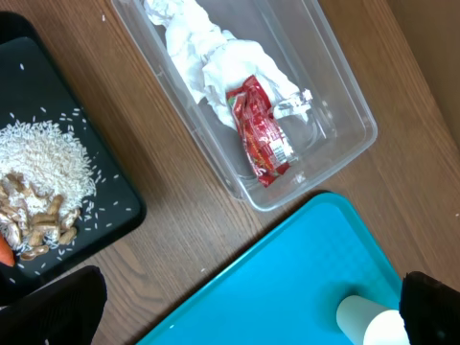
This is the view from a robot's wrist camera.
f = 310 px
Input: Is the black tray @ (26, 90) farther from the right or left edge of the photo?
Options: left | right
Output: right
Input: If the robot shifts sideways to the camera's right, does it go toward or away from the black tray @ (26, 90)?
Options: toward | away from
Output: away from
